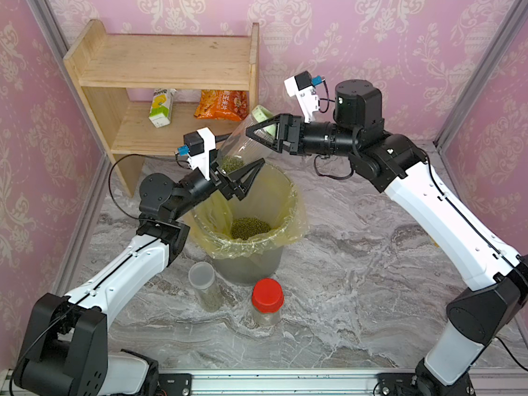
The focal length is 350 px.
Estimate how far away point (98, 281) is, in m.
0.487
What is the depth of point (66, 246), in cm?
103.7
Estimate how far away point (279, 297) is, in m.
0.757
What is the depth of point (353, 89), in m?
0.531
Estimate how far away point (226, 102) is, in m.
0.972
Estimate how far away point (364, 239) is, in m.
0.993
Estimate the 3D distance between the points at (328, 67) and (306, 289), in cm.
63.5
